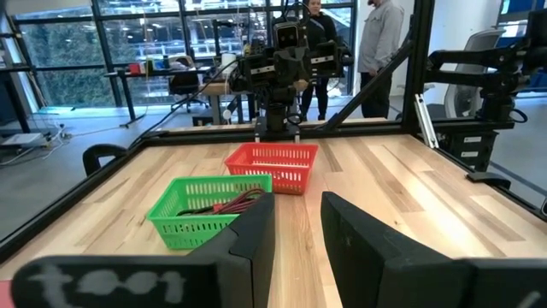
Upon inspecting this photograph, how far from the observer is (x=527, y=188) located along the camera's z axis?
2087 mm

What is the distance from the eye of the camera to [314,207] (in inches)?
17.31

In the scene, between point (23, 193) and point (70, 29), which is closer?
point (23, 193)

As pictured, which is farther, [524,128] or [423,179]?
[524,128]

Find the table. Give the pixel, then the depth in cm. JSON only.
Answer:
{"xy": [376, 188], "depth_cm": 48.7}

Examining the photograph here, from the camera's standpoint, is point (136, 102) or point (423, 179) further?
point (136, 102)

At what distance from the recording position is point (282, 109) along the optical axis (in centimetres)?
72.5

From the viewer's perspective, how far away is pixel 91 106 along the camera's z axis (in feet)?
14.24

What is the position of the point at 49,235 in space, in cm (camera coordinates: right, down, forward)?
(-33.2, 11.5, 40.1)

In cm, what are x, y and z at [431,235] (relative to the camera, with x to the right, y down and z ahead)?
(20.5, 10.3, 36.1)

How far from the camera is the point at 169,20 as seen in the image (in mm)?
3829

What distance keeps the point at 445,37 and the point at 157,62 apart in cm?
353.0

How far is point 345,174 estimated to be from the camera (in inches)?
21.30

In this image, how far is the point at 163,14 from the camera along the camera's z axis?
381.0 cm

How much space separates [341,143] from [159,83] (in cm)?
388.7

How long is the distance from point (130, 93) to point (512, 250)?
4500 mm

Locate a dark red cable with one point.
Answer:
[228,205]

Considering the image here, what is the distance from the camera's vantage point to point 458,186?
0.48 metres

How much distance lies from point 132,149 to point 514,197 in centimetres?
79.1
